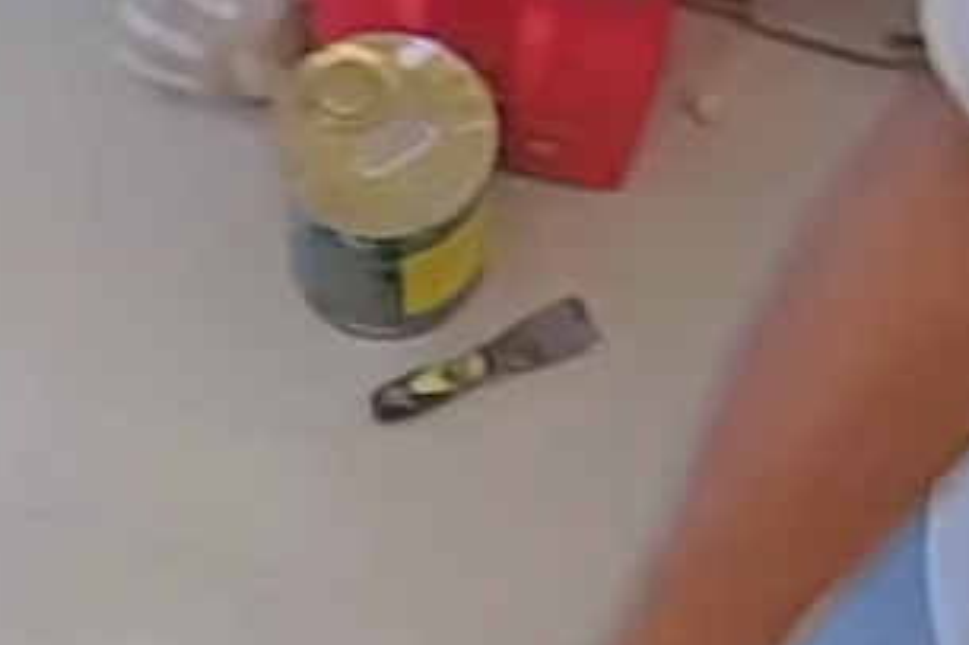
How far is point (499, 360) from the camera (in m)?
1.576
